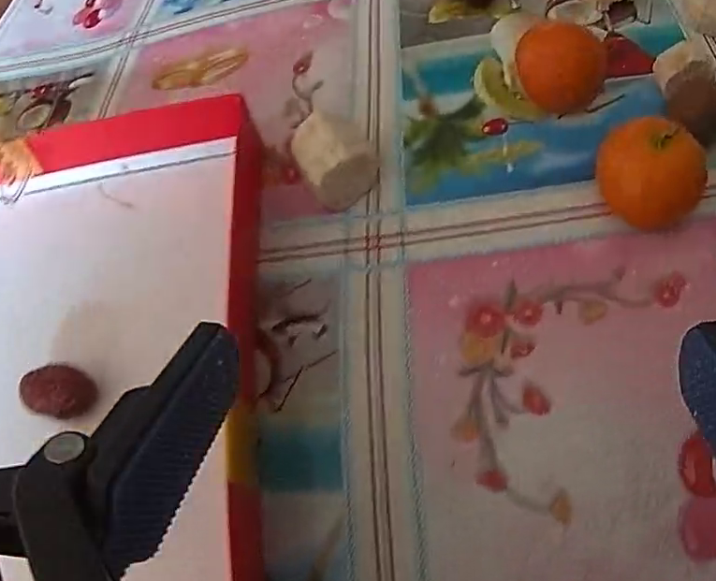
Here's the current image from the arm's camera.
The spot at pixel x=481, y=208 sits 18.9 centimeters from the camera.
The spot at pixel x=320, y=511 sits 16.0 centimeters from the camera.
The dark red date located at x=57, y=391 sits 17.6 centimeters from the camera.
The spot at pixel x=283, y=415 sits 17.6 centimeters from the camera.
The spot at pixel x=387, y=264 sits 19.0 centimeters from the camera.
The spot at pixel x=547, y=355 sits 16.1 centimeters from the camera.
